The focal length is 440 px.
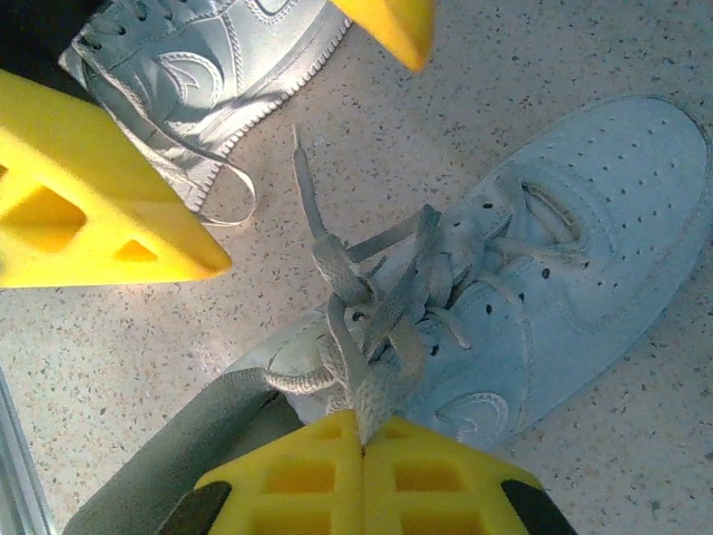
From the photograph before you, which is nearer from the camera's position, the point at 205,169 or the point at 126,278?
the point at 126,278

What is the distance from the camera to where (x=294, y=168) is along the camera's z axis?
0.904 ft

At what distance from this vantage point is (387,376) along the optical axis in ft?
0.275

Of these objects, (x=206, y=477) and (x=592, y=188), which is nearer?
(x=206, y=477)

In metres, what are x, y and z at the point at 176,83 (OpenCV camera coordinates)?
(-0.096, -0.100, 0.228)

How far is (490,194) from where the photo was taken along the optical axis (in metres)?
0.163

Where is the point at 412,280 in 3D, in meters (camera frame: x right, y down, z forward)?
(0.018, 0.003, 0.141)

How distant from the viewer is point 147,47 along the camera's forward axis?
0.711ft

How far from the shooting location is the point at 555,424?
0.202 metres

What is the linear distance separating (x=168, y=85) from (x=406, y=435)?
22.2 centimetres

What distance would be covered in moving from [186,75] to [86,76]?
4.7 cm

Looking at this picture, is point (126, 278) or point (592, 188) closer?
point (126, 278)

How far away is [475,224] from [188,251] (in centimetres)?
10.3

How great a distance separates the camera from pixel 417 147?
0.835 feet

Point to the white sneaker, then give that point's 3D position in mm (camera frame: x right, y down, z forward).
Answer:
[591,245], at (81, -9, 151)

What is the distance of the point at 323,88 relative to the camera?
0.284m

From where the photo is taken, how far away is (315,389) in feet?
0.414

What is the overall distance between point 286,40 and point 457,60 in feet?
0.334
